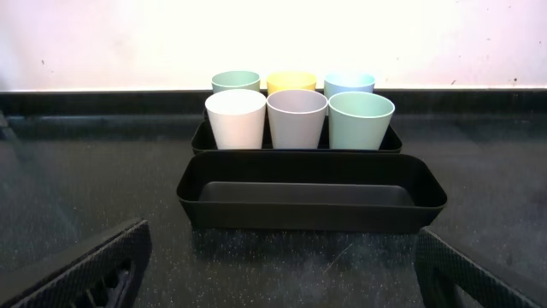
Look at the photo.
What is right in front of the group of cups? An empty black tray
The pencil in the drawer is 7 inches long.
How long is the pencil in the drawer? The pencil in the drawer is 7 inches long.
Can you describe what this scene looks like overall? Six cups in soft colours stand in two rows in a black tray on a dark, speckled surface. Another black tray sits empty in front of them, and there is a pale wall behind. Dark gripper fingers show at the lower corners.
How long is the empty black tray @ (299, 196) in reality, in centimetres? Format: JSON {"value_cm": 27.1}
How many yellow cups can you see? One
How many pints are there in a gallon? There are 8 pints in a gallon.
